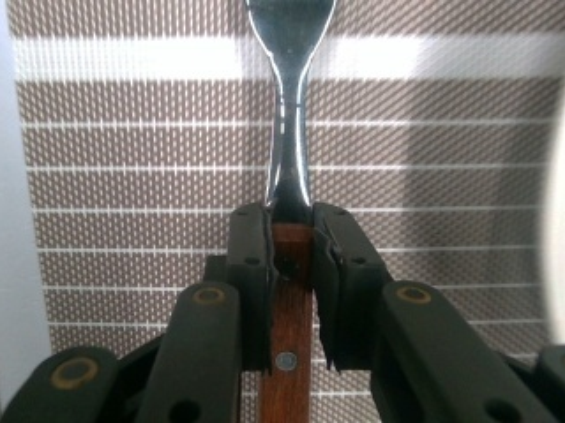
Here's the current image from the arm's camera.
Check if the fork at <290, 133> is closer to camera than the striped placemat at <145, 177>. yes
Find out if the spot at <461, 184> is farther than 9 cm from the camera yes
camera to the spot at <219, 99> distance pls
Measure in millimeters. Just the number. 108
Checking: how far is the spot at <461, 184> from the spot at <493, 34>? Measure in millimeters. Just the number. 42
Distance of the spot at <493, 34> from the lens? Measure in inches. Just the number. 4.3
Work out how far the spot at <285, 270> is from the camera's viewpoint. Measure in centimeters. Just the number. 9.0
